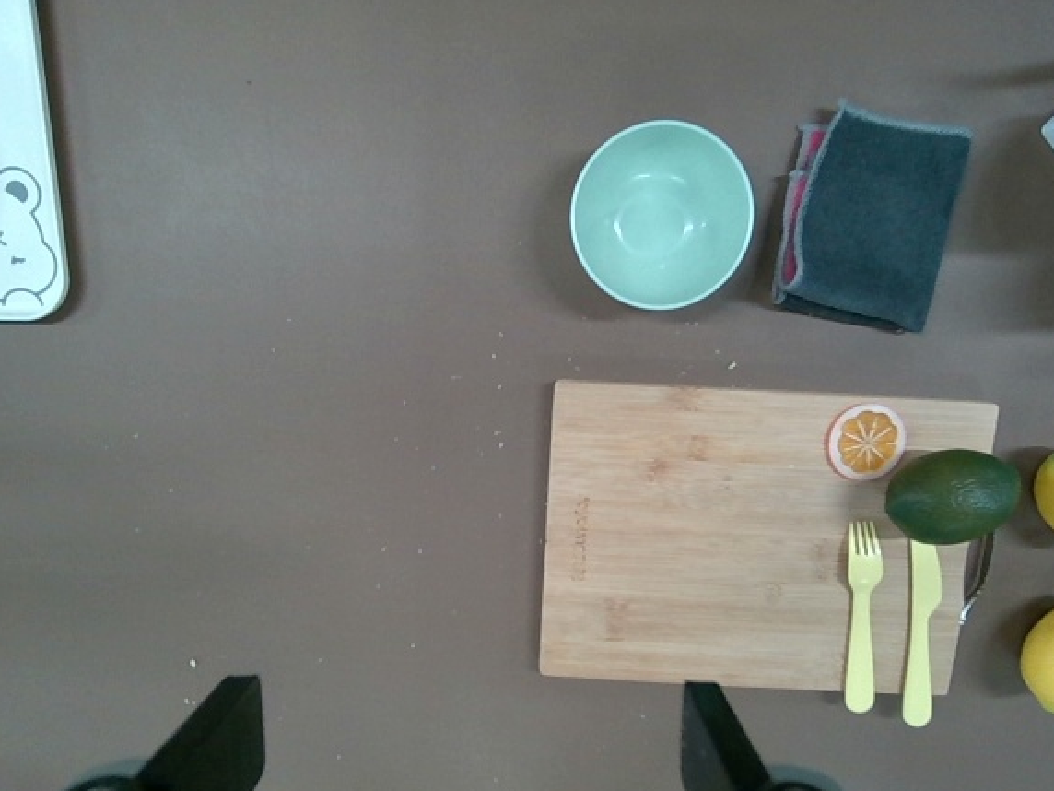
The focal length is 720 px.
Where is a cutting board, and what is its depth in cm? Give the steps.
Location: (699, 509)
Edges: (760, 687), (776, 392)
Apparent size = sqrt((776 - 760)**2 + (687 - 392)**2) = 295 px
Actual size ~ 23.6 cm
Distance = focal length * actual size / apparent size = 720 * 23.6 / 295 = 57.6 cm
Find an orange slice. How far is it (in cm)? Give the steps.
Location: (866, 436)
Edges: (828, 442), (905, 442)
Apparent size = 905 - 828 = 77 px
Actual size ~ 5.6 cm
Distance = focal length * actual size / apparent size = 720 * 5.6 / 77 = 52.4 cm
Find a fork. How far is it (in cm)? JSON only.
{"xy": [863, 535], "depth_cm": 53.5}
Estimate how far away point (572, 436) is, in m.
0.53
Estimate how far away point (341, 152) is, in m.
0.51
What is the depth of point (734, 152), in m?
0.50
